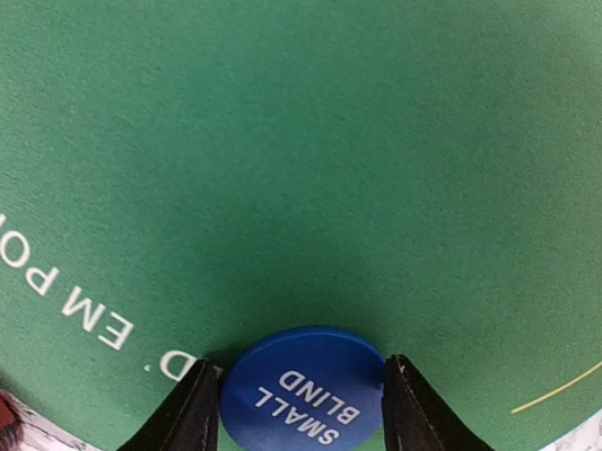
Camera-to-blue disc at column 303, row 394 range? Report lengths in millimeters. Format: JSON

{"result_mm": 89}

